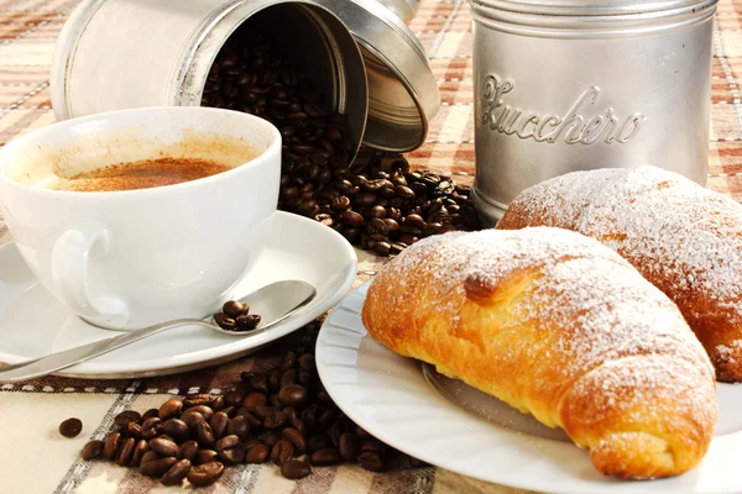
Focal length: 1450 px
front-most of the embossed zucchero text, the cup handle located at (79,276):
The cup handle
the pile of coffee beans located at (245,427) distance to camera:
49.6 cm
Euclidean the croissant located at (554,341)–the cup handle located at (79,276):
17.3 cm
